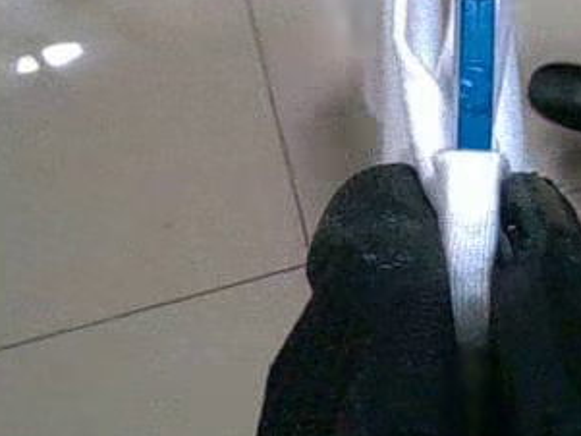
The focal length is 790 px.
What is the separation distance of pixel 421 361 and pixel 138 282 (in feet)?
2.66

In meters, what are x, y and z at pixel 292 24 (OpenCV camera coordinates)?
(0.003, -0.212, 0.850)

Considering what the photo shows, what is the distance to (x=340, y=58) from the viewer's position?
2.749 ft

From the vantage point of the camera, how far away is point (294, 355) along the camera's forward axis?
0.07 m

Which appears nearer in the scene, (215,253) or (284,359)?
(284,359)

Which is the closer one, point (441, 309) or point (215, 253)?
point (441, 309)

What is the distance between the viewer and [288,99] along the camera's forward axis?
84.4 cm

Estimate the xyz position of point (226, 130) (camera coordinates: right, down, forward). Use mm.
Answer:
(-67, -94, 851)

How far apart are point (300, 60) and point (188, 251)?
236mm

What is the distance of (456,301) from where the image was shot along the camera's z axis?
70 millimetres

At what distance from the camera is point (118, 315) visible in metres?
0.85

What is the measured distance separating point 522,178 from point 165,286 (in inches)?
30.94

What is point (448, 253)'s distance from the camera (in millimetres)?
73

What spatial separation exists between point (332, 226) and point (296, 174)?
75.8cm

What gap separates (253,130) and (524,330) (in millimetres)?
791

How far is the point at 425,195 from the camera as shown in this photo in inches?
3.09

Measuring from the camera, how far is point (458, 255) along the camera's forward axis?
0.240ft

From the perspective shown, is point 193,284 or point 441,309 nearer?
point 441,309

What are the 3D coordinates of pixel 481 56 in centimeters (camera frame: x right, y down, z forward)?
(2.1, -1.8, 8.3)

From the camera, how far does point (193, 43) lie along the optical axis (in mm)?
864

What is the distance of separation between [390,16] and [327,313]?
40mm
